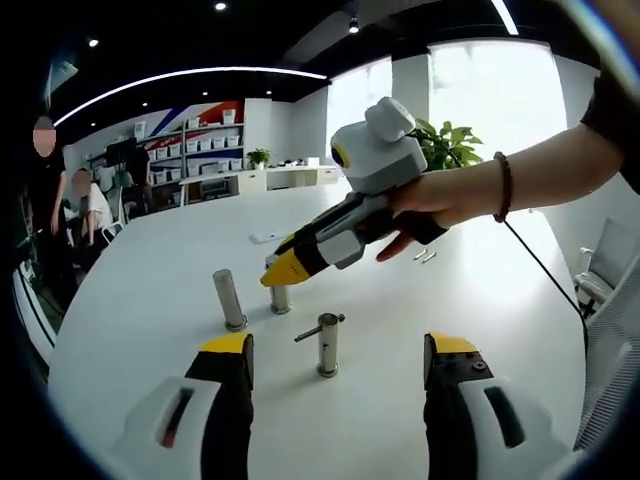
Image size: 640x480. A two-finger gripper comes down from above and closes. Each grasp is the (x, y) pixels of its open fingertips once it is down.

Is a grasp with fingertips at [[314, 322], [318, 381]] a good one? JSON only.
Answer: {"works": true}

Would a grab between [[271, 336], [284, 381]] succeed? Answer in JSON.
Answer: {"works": false, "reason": "misses"}

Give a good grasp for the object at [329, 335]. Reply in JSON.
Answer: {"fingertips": [[311, 338], [338, 361]]}

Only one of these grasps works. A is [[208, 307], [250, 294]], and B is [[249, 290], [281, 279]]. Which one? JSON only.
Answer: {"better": "A", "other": "misses"}

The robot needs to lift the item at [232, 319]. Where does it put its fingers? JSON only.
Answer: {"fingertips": [[211, 304], [247, 295]]}

